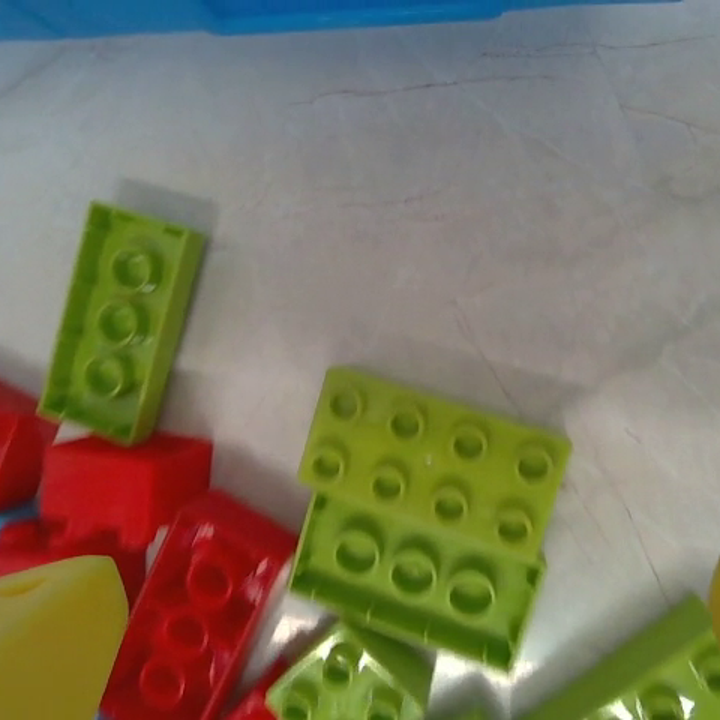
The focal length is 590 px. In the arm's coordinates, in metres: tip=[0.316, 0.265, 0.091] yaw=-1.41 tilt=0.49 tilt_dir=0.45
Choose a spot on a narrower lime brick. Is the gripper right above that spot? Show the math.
Narrower lime brick: at (120, 323)
Spot straight below the gripper: (446, 508)
Error right in the image ≈ -0.095 m
Error up in the image ≈ 0.049 m
Image right, in the arm's axes = (cos(yaw), sin(yaw)) = (cos(-1.41), sin(-1.41)) = (0.160, -0.987)
Image up, in the arm's axes = (-sin(yaw), cos(yaw)) = (0.987, 0.160)
Move = error right × image right + error up × image up = -0.095 × (0.160, -0.987) + 0.049 × (0.987, 0.160) = (0.033, 0.102) m
Target = tip + move = (0.316, 0.265) + (0.033, 0.102) = (0.349, 0.367) m
Distance to move = √(0.033² + 0.102²) = 0.107 m
Lined up (within 0.02 m)? 0.107 ≥ 0.02, so no
